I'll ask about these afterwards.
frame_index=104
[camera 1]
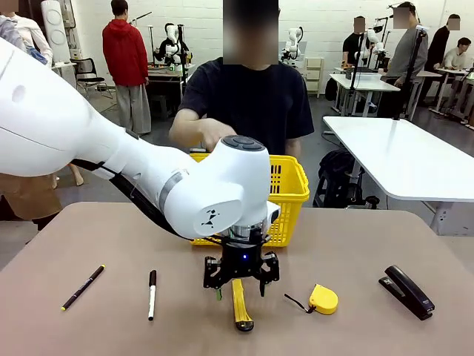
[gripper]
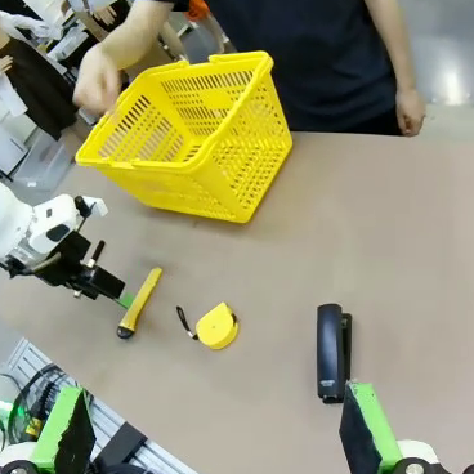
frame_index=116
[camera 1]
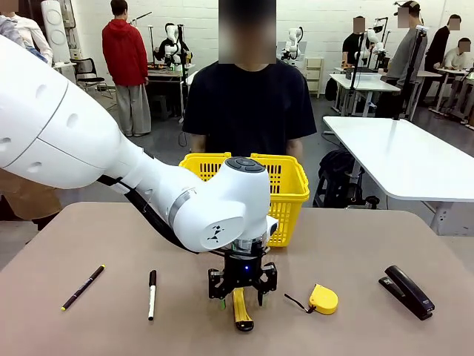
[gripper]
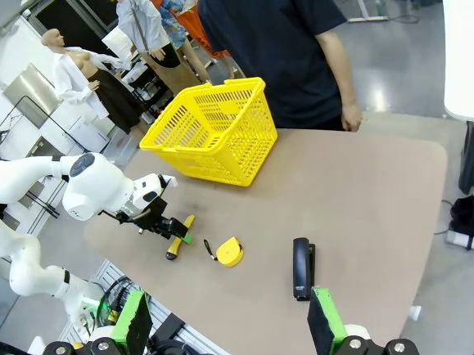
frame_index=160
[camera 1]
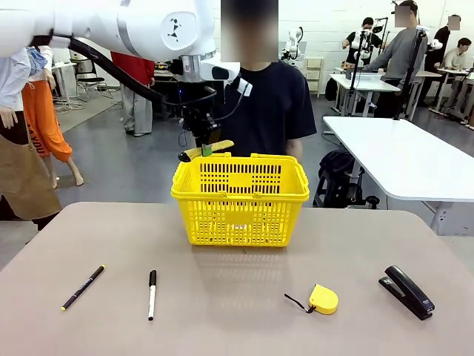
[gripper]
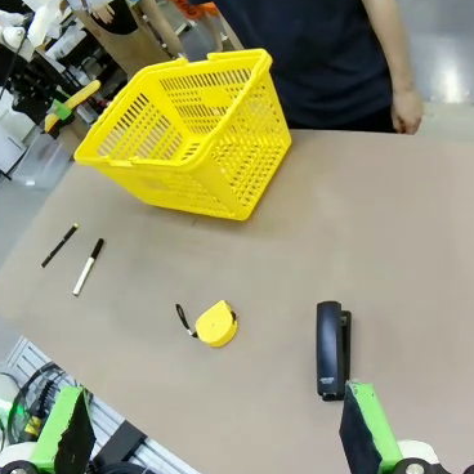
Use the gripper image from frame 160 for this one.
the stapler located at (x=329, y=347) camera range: 52.7cm
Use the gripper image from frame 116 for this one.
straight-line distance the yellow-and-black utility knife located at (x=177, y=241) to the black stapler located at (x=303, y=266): 38.3cm
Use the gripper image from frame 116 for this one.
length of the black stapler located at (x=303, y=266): 11.9cm
